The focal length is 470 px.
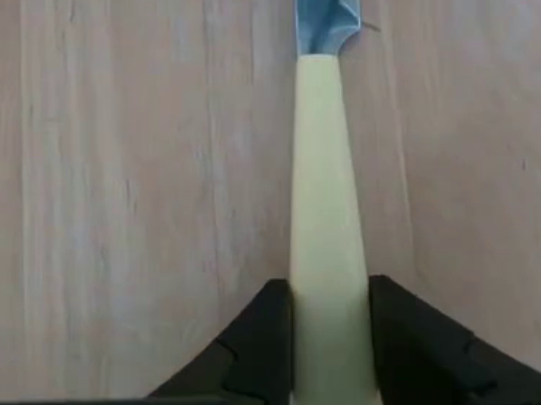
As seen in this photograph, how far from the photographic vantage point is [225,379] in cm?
6.2

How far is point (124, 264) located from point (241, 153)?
0.117ft

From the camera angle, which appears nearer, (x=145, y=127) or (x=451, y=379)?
(x=451, y=379)

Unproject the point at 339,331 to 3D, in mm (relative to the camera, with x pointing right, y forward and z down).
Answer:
(14, 94, 26)

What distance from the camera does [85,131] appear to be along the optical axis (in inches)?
4.21

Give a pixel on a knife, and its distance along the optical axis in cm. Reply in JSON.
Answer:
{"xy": [328, 238], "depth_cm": 9.8}

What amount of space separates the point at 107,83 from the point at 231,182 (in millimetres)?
36

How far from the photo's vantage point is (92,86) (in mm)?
108

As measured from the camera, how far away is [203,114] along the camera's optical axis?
0.11 metres

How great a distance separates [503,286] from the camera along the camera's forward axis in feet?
0.33

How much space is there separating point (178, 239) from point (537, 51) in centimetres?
9.1

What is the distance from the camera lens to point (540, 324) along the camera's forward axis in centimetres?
10.1

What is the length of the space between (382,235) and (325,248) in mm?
15

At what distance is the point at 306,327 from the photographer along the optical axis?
95 millimetres

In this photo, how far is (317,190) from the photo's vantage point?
10.0 centimetres

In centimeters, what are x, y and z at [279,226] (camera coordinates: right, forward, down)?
(0.2, 10.4, 0.5)

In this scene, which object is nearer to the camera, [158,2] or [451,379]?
[451,379]
